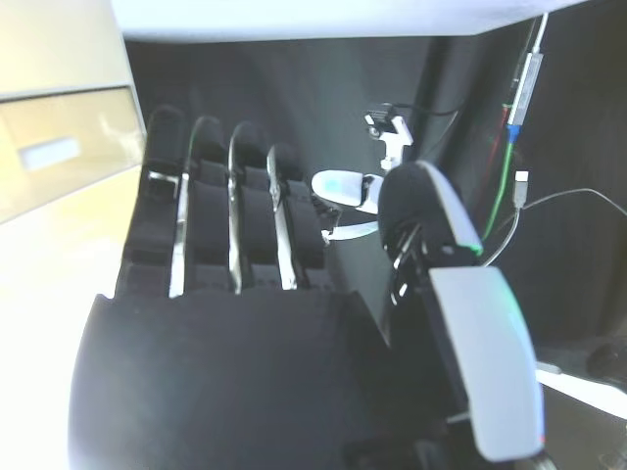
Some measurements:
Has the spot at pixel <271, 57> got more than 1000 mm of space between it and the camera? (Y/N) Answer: N
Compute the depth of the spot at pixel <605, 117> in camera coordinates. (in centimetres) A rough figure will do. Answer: about 74 cm
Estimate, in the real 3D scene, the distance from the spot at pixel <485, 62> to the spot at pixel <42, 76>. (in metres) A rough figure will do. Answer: about 0.85 m
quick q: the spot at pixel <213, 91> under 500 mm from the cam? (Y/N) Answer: N
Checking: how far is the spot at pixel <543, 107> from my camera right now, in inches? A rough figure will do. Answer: about 30 in
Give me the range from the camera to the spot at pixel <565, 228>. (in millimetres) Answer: about 901 mm
